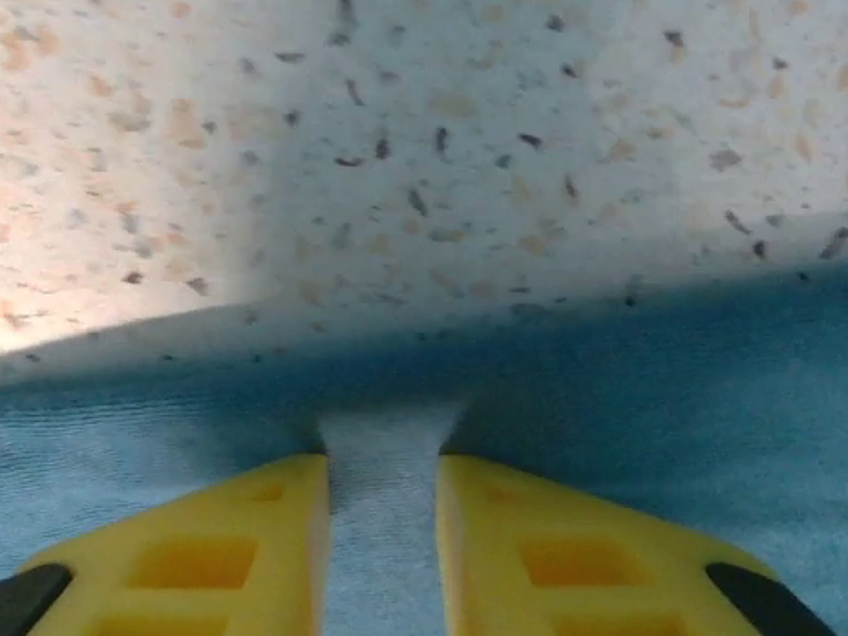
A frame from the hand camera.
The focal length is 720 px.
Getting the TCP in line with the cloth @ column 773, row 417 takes 0.046 meters right and 0.014 meters up.
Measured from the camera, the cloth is 0.084 meters away.
